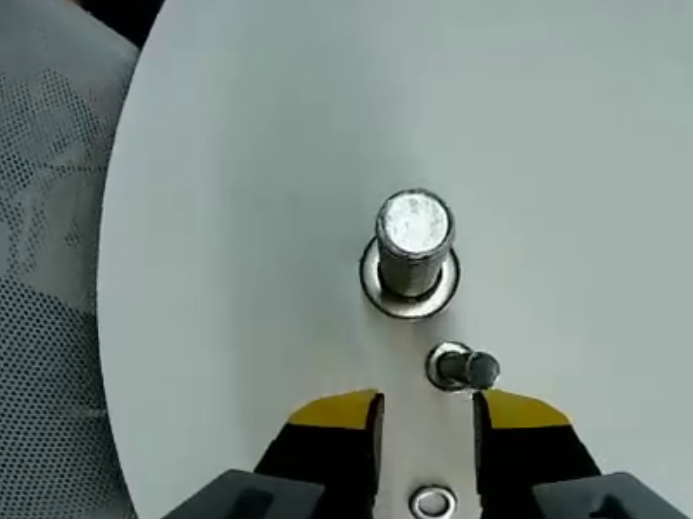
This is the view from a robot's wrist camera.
pixel (402, 383) distance from lens ... 0.14 metres.
the stud at (411, 247) distance from lens ... 0.08 metres.
the washer at (433, 504) distance from lens ... 0.12 metres.
pixel (685, 69) distance from lens ... 0.16 metres.
pixel (604, 81) distance from lens ... 0.16 metres.
pixel (530, 345) distance from lens ... 0.14 metres.
point-to-point distance the stud at (411, 247)–the washer at (433, 504) ... 0.11 metres.
